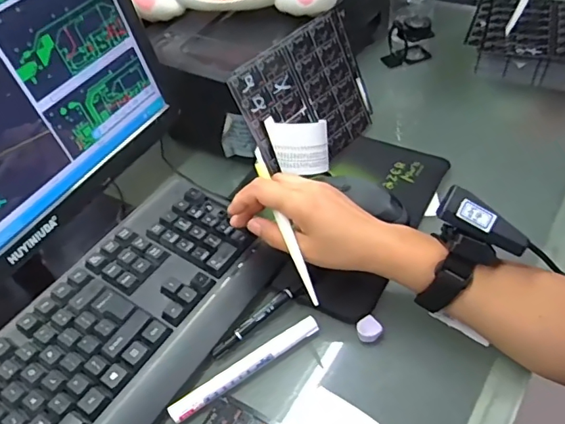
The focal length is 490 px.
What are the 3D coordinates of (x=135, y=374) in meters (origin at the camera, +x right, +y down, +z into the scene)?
(-0.122, 0.135, 0.405)

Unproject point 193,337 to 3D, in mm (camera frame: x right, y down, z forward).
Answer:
(-79, 112, 433)

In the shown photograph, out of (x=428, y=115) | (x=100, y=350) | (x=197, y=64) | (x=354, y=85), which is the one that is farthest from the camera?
(x=428, y=115)

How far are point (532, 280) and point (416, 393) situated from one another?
0.13 metres

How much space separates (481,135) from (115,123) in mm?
522

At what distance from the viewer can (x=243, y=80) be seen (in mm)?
514

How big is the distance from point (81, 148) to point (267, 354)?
266 mm

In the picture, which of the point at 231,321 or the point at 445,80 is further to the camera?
the point at 445,80

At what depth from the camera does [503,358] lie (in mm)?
405

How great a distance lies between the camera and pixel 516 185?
0.74 metres

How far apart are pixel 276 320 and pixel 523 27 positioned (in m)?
0.52

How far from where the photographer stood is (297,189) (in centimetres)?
41.4

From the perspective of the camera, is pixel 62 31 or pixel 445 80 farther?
pixel 445 80

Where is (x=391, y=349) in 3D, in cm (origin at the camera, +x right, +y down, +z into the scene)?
(9.5, 12.0, 42.3)

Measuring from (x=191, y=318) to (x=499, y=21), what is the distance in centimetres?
57.5

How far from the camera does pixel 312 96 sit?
578 millimetres

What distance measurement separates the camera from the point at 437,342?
0.42 metres

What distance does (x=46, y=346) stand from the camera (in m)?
0.41

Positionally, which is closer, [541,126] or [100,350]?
[100,350]

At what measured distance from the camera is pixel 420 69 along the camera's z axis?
2.584 ft

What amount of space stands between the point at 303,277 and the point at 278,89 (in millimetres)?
236

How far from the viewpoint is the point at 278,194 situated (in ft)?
1.35

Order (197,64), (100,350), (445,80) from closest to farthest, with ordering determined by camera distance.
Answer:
(100,350), (197,64), (445,80)
